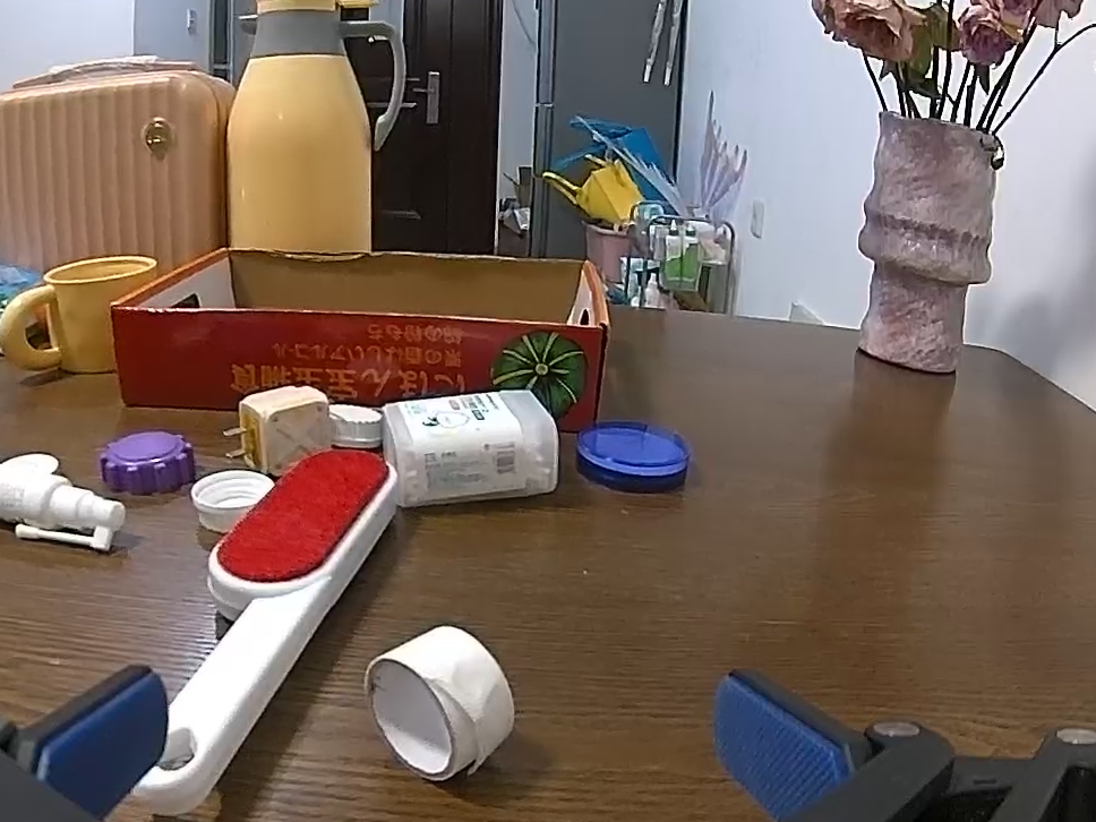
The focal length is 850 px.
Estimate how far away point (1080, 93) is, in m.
0.627
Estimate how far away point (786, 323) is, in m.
0.835
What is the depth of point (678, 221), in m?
2.074
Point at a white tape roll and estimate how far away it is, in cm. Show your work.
Position in the image: (438, 694)
Edge pixels: (411, 641), (475, 769)
Size in the image = √((475 - 411)² + (769 - 641)²) = 143 px
True size ≈ 4.4 cm
Depth = focal length · true size / size in the image = 850 · 4.4 / 143 = 26.2 cm
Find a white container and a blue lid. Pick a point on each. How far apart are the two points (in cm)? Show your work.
White container: at (456, 448), depth ≈ 41.5 cm
Blue lid: at (621, 453), depth ≈ 46.7 cm
Offset across the image ≈ 9.3 cm
Depth offset = 46.7 - 41.5 = 5.2 cm
Distance = √(offset across the image² + depth offset²) = √(9.3² + 5.2²) = 10.7 cm
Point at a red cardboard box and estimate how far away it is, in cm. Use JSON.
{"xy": [362, 326], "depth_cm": 51.0}
